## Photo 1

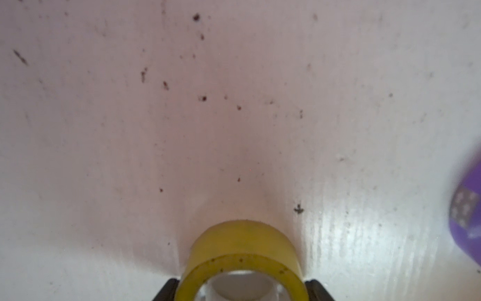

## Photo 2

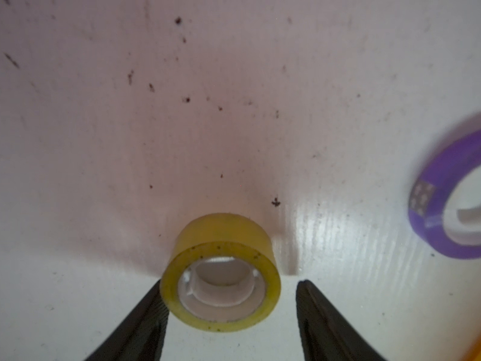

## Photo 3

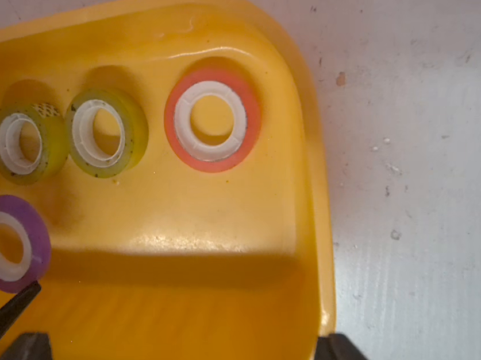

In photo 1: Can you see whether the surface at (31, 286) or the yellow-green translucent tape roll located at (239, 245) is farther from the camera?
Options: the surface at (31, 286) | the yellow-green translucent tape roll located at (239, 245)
the surface at (31, 286)

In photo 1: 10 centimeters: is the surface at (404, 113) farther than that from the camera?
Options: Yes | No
No

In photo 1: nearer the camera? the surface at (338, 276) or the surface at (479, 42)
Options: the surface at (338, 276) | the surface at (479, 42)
the surface at (479, 42)

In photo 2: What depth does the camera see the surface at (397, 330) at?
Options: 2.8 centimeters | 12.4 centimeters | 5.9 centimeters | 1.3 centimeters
12.4 centimeters

